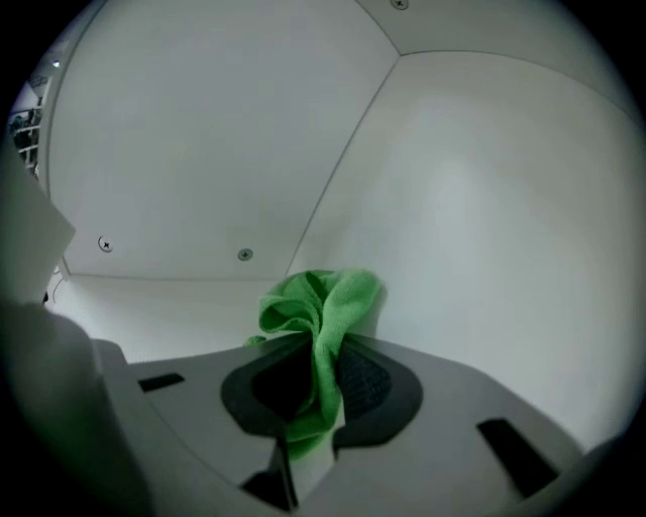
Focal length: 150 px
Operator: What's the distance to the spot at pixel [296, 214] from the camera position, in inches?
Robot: 6.0 inches
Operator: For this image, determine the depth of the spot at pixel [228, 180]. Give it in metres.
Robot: 0.100 metres
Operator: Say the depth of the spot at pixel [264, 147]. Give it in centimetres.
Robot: 10.0 centimetres
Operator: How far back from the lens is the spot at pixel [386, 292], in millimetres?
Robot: 104 millimetres
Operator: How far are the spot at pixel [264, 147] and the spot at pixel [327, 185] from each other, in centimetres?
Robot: 7.1 centimetres
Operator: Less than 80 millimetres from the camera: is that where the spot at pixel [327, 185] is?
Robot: no
